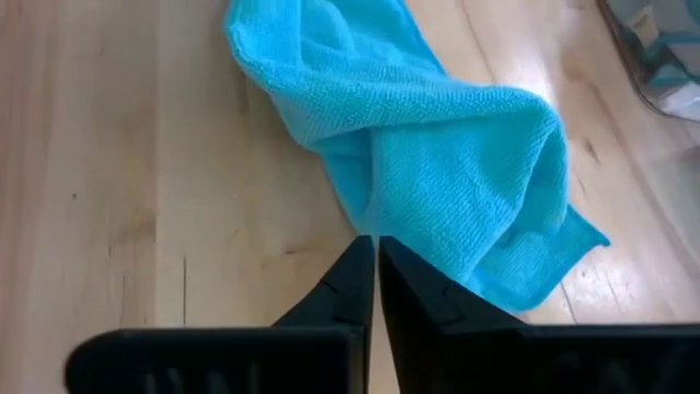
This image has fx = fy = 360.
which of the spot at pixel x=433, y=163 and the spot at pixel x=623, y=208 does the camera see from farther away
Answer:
the spot at pixel x=623, y=208
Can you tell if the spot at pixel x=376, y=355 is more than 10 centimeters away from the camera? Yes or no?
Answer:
yes
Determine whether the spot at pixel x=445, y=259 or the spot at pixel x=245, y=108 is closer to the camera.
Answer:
the spot at pixel x=445, y=259
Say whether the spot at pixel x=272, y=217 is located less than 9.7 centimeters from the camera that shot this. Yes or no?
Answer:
no
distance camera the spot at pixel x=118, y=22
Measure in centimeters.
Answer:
about 19.5 centimeters
